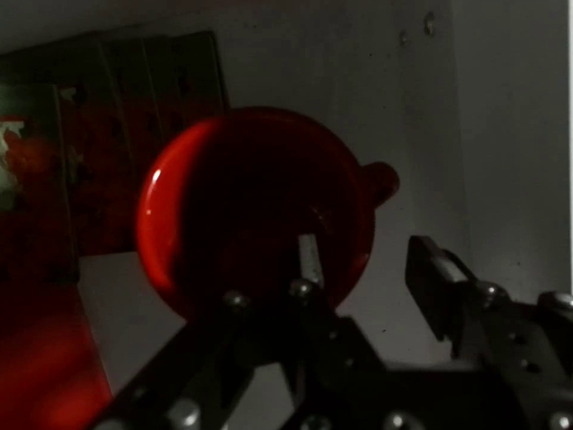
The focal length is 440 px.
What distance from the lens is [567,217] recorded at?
11.8cm

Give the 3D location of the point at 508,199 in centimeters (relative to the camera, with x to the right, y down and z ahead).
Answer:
(6.8, -0.5, 13.4)

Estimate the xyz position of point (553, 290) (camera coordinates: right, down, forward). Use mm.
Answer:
(78, 22, 129)

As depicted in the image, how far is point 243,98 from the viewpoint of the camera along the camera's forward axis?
25.4cm

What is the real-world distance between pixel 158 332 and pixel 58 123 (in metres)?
0.152

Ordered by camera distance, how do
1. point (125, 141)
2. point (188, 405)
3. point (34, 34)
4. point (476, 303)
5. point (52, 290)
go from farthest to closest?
point (52, 290) → point (125, 141) → point (34, 34) → point (476, 303) → point (188, 405)

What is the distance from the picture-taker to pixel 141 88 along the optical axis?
25.6cm

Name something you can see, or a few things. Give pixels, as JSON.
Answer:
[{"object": "cup", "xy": [258, 197]}]

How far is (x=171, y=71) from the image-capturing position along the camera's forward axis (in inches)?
9.92

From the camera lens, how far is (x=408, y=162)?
247mm

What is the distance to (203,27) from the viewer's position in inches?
9.59

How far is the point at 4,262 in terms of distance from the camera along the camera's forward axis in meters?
0.294

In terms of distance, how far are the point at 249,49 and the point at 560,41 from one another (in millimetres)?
171

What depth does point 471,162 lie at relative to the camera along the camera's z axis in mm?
146

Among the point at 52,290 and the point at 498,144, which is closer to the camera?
the point at 498,144

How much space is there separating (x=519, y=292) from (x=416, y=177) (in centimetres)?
10.6

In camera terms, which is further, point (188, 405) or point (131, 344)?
point (131, 344)

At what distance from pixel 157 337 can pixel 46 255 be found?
0.092 meters
